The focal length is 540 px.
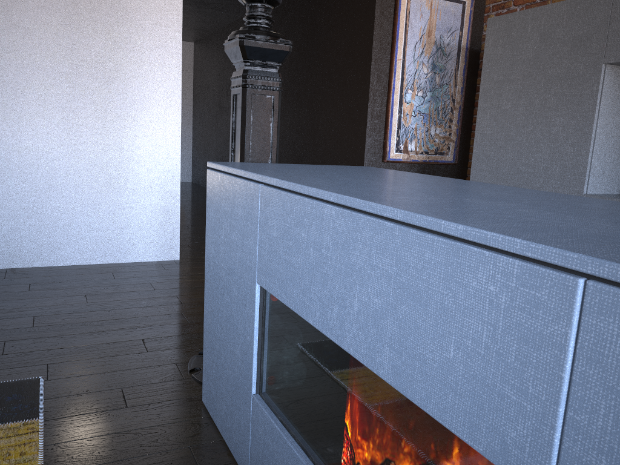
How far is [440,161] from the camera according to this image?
4.71 metres

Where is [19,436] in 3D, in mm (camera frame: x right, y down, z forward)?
(-866, 599, 1601)

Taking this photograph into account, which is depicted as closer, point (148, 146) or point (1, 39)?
point (1, 39)

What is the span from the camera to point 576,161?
3116mm

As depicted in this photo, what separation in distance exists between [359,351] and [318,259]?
0.21 metres

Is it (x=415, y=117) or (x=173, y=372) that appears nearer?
(x=173, y=372)

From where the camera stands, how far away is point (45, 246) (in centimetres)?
350

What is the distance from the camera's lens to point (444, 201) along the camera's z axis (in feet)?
3.04

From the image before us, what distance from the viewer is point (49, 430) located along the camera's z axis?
1658mm

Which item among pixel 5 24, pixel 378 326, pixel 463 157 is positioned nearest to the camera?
pixel 378 326

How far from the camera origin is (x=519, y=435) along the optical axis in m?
0.59

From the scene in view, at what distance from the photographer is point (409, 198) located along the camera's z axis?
0.93 metres

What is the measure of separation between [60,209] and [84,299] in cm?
88

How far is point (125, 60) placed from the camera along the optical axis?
350 centimetres

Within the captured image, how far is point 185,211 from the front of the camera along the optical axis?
20.5ft

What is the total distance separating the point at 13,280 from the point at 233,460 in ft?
7.42

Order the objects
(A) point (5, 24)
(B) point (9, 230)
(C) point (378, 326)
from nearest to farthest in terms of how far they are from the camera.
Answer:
(C) point (378, 326), (A) point (5, 24), (B) point (9, 230)

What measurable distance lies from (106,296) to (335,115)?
8.92 ft

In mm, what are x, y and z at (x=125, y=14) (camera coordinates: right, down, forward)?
(-1185, -1425, 3450)

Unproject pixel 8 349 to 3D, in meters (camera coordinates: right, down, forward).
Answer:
(-1.25, 0.47, 2.23)

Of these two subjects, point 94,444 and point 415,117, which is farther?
point 415,117

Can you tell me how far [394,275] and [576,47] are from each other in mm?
2921

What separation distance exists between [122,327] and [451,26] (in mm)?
3588
